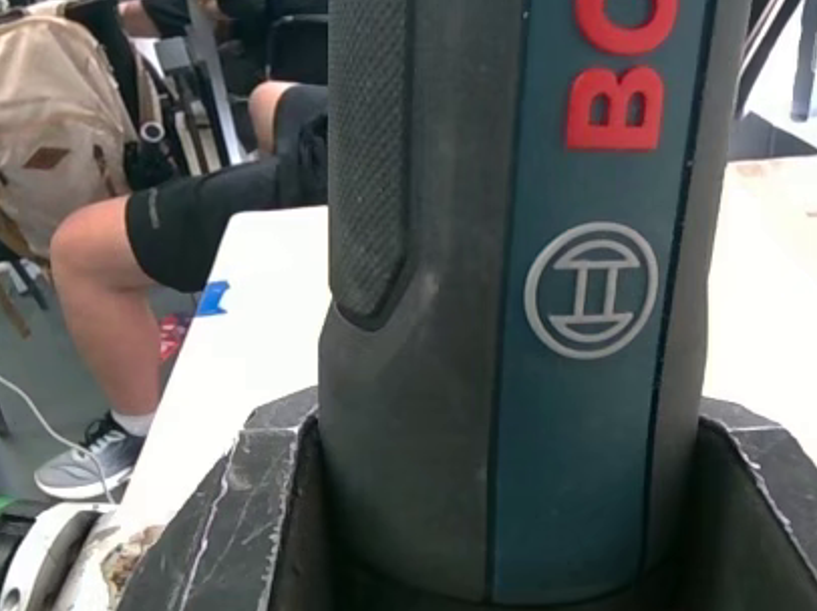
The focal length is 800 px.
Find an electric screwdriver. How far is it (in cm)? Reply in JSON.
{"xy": [540, 3], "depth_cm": 5.8}
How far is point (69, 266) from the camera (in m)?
1.194
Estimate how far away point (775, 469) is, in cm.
7.1
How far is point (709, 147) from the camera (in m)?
0.064
